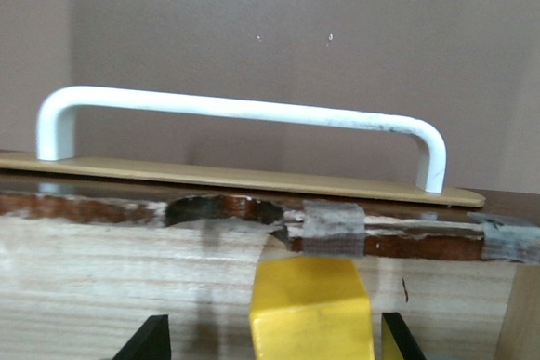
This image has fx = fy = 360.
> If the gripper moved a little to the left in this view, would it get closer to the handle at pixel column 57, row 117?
Yes
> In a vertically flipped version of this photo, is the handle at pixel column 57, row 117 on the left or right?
Left
